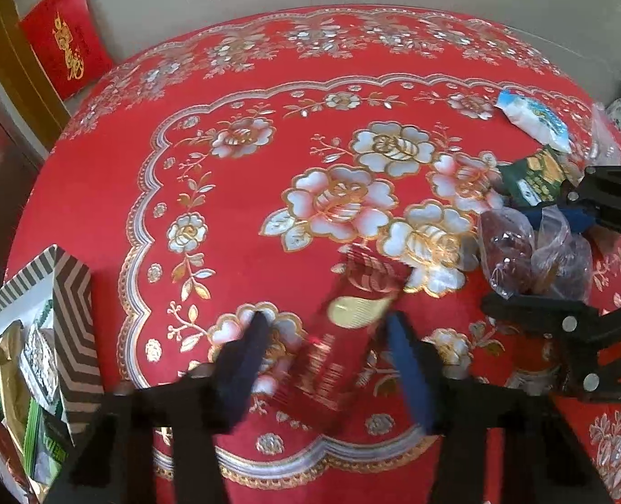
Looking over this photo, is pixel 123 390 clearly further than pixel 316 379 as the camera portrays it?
No

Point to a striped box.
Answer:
[72, 312]

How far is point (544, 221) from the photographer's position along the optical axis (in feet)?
0.349

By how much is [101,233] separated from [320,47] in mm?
286

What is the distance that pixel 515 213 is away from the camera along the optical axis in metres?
0.109

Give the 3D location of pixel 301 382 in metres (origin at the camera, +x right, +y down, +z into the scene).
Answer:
(-0.004, 0.056, 0.111)

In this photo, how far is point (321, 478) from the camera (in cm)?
9.4

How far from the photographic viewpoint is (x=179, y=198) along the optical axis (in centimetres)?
16.6

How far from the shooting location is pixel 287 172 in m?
0.168

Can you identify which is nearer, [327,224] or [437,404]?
[437,404]

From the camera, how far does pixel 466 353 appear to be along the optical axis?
113 millimetres

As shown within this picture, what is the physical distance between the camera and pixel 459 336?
11.7cm

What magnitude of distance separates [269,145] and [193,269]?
97mm

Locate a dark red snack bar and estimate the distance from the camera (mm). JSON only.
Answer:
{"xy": [354, 312], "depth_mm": 121}

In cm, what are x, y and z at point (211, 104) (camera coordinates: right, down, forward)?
(-9.0, -13.0, 21.3)

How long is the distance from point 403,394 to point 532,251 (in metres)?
0.091

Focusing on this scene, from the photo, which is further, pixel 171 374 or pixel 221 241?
pixel 221 241

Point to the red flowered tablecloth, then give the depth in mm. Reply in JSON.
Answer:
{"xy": [331, 154], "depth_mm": 173}

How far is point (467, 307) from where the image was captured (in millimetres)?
123

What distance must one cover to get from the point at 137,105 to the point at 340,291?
0.298 meters
